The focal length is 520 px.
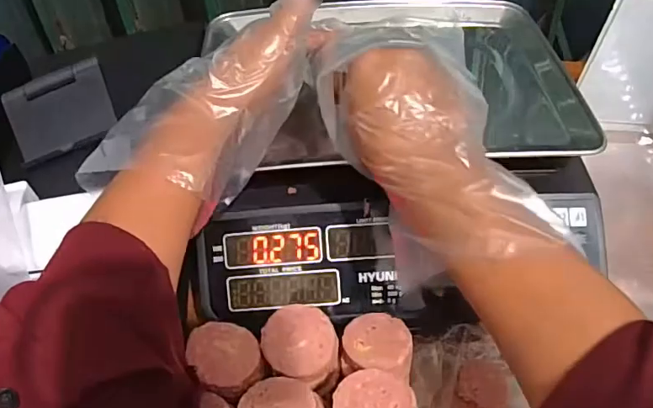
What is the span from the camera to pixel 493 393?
35.6cm

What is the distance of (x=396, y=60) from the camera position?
0.980 ft

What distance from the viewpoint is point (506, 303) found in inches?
9.57

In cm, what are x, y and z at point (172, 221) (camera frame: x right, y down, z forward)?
(-7.8, 0.7, 25.5)

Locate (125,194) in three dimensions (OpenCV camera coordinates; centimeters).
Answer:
(-10.4, -0.8, 25.6)

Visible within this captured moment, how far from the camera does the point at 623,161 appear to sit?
1.697 feet

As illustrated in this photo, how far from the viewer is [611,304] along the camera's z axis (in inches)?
8.80

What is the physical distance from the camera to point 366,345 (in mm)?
307

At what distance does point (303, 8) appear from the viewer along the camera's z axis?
0.319 meters

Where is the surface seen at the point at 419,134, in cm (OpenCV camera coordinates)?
(5.2, -4.1, 29.0)

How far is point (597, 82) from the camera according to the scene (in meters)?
0.579

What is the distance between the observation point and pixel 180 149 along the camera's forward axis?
26.9cm
